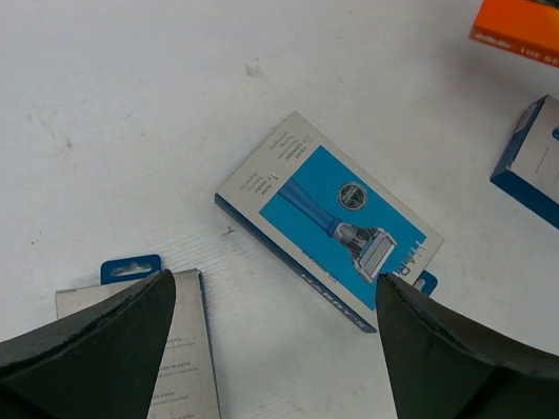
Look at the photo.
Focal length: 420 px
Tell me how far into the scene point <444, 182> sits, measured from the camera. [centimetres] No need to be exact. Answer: 44cm
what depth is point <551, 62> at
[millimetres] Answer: 334mm
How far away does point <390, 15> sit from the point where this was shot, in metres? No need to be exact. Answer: 0.49m
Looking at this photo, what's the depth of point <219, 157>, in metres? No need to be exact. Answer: 0.41m
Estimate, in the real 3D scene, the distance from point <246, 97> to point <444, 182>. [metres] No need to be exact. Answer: 0.23m
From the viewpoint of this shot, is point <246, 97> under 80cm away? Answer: yes
